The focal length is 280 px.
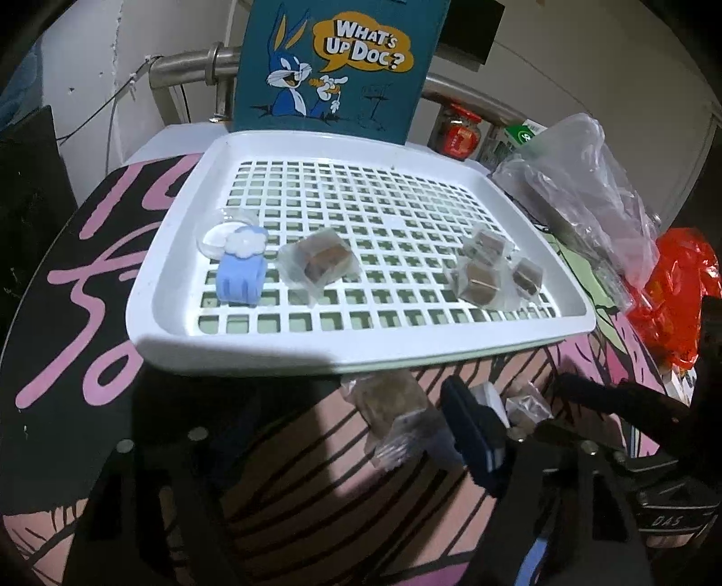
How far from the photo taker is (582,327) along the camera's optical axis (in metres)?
0.155

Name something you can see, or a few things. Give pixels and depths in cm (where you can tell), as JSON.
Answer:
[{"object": "white grid tray", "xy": [253, 356], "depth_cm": 9.2}, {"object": "clear plastic bag", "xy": [582, 189]}, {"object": "blue clip", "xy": [239, 277], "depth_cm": 11.8}, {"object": "red jar", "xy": [458, 135], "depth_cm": 40.3}, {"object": "wrapped brown packet", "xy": [392, 407], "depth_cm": 11.1}, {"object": "red bag", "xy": [681, 288]}]

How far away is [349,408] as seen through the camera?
125 mm

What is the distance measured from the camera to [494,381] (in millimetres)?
153

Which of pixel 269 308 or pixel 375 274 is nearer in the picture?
pixel 269 308

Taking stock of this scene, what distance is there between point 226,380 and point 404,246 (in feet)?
0.478

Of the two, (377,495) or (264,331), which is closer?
(377,495)

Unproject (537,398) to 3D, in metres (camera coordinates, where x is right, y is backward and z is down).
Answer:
(0.102, -0.127, 0.053)

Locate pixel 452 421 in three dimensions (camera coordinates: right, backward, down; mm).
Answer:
(37, -97, 46)

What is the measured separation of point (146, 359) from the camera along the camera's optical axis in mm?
81

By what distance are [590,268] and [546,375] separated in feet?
0.898

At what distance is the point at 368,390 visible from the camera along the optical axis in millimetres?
119

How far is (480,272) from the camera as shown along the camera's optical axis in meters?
0.167

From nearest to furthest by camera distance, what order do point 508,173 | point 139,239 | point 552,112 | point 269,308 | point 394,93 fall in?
1. point 269,308
2. point 139,239
3. point 394,93
4. point 508,173
5. point 552,112

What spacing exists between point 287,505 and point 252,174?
0.247m

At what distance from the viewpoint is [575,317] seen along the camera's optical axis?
6.19 inches

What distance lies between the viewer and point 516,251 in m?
0.244

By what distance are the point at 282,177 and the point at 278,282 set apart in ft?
0.422
